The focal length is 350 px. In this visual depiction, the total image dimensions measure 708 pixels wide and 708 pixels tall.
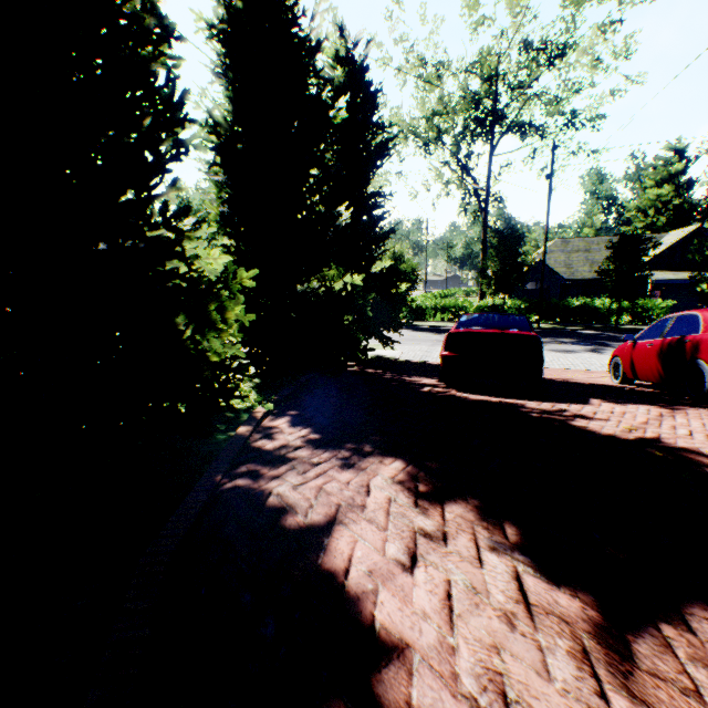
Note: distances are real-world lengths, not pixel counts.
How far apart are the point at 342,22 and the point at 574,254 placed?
33934 mm

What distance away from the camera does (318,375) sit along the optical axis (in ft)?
27.9

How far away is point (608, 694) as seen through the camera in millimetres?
1458

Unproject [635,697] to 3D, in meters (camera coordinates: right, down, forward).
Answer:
(1.15, 1.40, 1.44)

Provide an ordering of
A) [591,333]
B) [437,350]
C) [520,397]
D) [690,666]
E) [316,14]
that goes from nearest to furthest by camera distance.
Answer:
[690,666] → [520,397] → [316,14] → [437,350] → [591,333]

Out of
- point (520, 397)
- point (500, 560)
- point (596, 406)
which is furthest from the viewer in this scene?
point (520, 397)

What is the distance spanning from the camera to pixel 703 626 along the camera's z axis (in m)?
1.73

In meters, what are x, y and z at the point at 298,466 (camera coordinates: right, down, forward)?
(-0.54, 1.09, 3.44)

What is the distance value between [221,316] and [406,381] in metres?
4.54

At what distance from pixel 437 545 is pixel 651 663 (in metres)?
1.07

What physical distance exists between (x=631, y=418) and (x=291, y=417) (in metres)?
4.66

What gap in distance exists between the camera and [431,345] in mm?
18938

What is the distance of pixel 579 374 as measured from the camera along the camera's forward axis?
11.4m

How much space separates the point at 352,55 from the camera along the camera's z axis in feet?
41.4

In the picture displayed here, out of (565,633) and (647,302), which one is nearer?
(565,633)

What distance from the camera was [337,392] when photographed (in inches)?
266

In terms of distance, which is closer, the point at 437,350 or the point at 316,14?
the point at 316,14

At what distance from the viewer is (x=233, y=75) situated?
814 centimetres

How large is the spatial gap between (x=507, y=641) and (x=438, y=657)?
1.15 ft

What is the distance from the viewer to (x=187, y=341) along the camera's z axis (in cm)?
359

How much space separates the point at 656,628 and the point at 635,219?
79.4m

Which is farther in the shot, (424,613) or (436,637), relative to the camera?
(424,613)

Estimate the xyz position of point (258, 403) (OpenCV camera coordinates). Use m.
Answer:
(-1.50, 0.77, 5.57)
